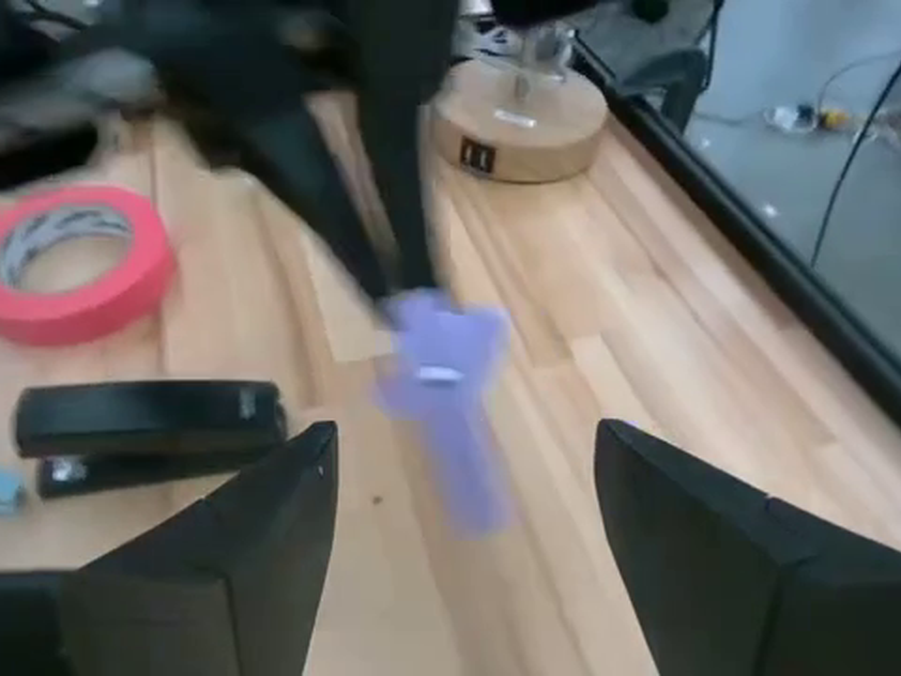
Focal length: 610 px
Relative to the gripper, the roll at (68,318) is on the left.
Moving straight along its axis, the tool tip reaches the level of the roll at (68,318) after 22.5 cm.
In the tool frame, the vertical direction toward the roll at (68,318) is down.
